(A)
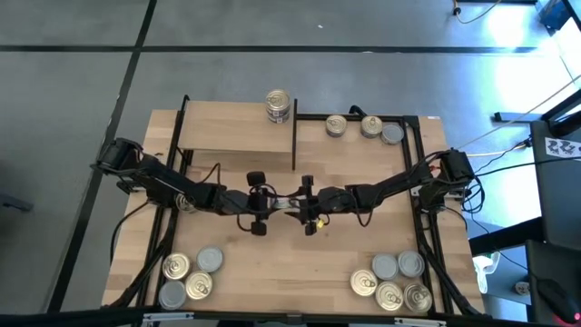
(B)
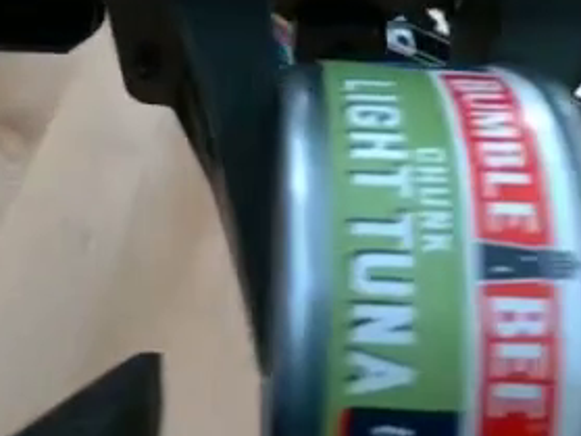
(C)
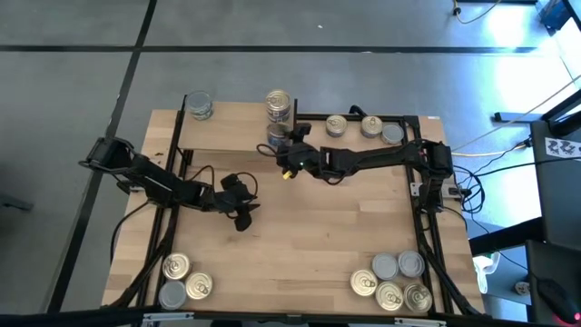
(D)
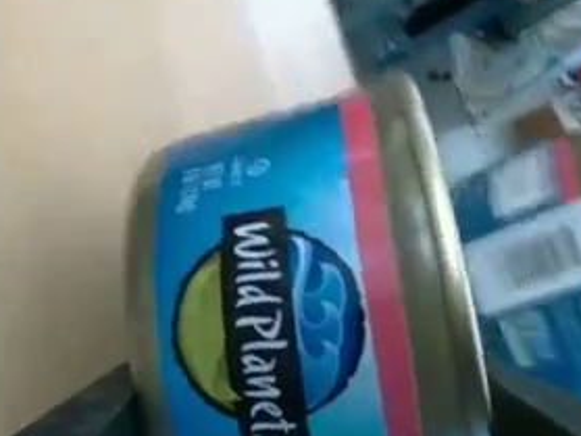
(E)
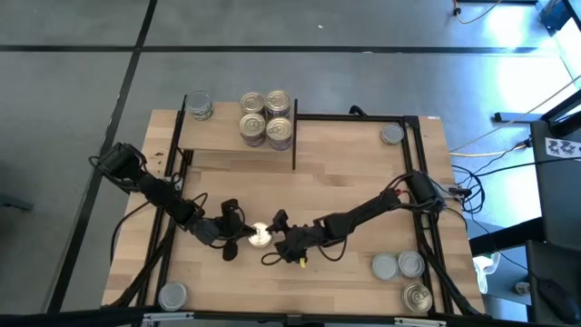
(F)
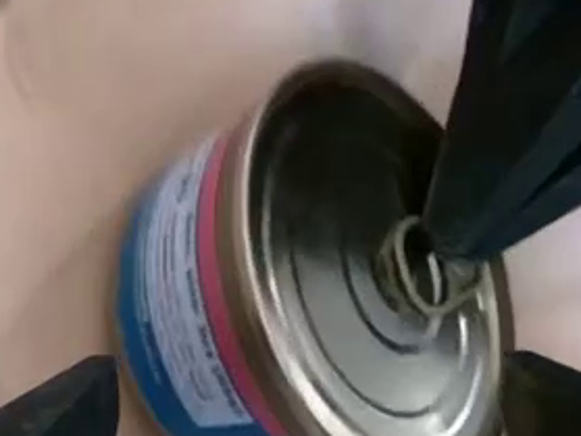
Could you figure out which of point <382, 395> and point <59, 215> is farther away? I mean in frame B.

Point <59, 215>

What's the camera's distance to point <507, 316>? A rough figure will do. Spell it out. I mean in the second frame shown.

Seventy-three millimetres

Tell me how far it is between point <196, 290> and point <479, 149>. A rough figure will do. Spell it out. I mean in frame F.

Seventy-six millimetres

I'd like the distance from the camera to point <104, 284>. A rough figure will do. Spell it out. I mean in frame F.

One hundred thirty-eight millimetres

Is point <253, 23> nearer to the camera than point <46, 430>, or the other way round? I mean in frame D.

Point <46, 430>

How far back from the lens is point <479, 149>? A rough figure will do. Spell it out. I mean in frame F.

One hundred fifty-eight millimetres

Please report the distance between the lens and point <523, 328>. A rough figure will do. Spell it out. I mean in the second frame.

Seventy-three millimetres

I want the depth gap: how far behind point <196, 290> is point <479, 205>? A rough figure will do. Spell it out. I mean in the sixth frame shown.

Thirty-three millimetres

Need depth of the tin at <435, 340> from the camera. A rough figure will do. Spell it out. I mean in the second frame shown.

Seventy-two millimetres

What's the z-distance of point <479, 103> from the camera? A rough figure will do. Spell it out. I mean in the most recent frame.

One hundred sixty-four millimetres

